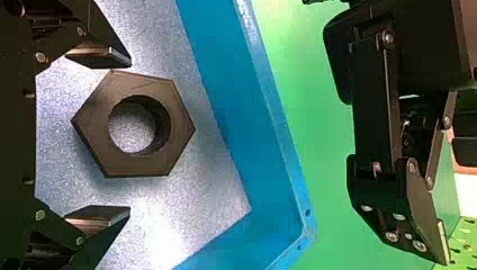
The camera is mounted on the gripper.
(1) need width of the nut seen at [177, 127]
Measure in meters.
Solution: I'd estimate 0.085 meters.
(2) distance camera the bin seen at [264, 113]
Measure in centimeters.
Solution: About 23.5 centimeters.
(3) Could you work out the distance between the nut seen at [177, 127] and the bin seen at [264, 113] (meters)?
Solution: Roughly 0.083 meters in a straight line.
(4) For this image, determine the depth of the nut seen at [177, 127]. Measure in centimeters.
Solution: Its depth is about 22.0 centimeters.
